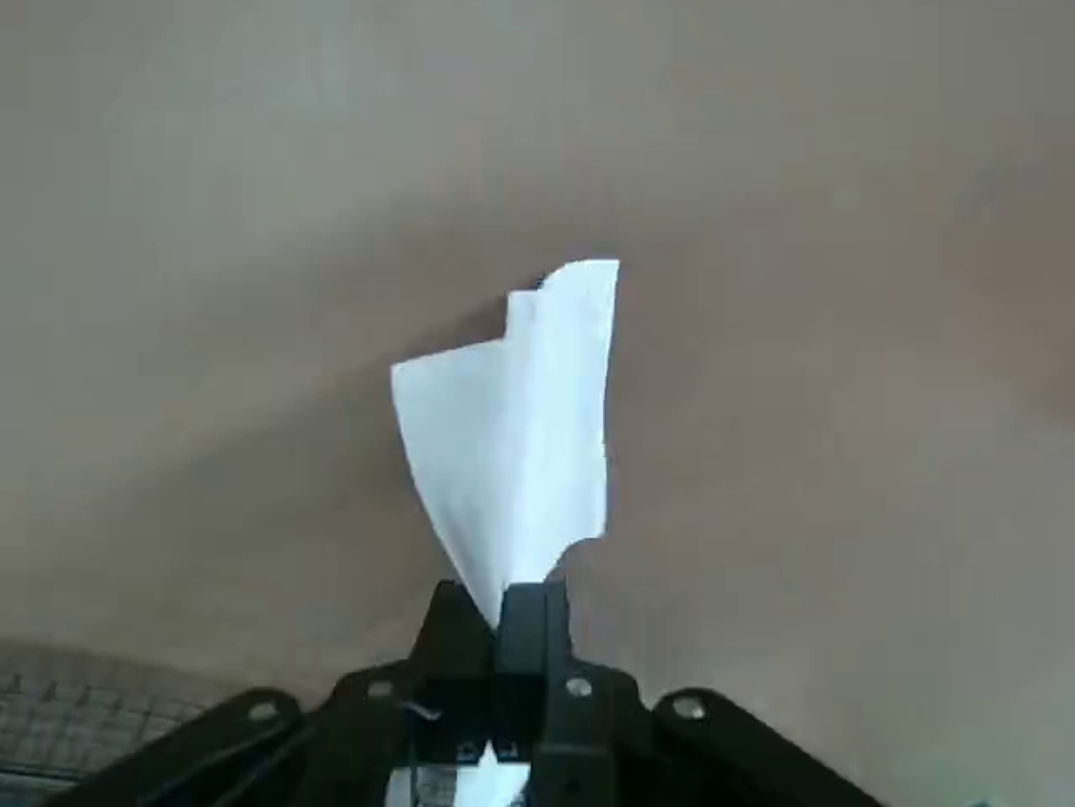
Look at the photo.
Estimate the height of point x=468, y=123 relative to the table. Its height is 0.0cm.
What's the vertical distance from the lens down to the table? The camera is at 25.9cm.
